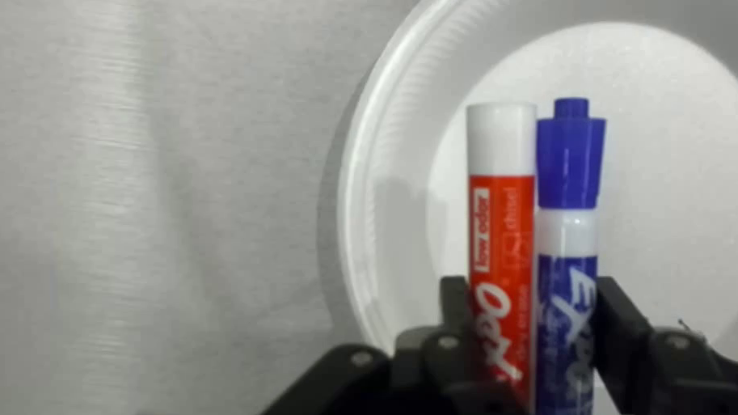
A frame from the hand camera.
How much distance separates the camera from the round white foam plate located at (x=692, y=141) in millimetres? Digits only.
242

Point (x=76, y=374) is how far from the camera in millimetres? Digits only.
255

Can you tell me which is farther away, point (x=351, y=259) or the red-labelled white marker located at (x=502, y=255)?
point (x=351, y=259)

